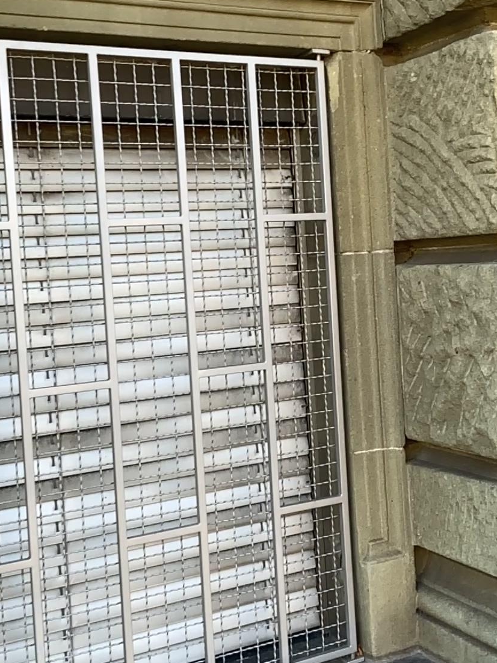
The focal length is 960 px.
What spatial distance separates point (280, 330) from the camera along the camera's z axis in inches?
95.5

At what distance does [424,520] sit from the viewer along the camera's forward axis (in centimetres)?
238

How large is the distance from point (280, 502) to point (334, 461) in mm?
179

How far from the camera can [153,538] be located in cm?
237

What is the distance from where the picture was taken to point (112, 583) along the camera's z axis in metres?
2.31

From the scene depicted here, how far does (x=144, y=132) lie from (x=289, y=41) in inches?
16.1

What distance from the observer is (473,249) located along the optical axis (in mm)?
2234

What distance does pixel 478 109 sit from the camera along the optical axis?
6.80 feet

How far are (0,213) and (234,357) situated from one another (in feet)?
2.19

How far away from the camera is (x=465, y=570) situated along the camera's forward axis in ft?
7.62

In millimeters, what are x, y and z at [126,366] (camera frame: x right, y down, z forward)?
(-290, 83, 2326)

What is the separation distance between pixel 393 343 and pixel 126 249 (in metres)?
0.70

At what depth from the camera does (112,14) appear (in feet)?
6.92

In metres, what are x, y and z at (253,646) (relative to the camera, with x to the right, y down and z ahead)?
(0.01, 0.78, 2.43)

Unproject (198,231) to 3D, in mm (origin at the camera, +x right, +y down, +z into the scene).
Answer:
(-122, -248, 2367)

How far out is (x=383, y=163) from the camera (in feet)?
7.74
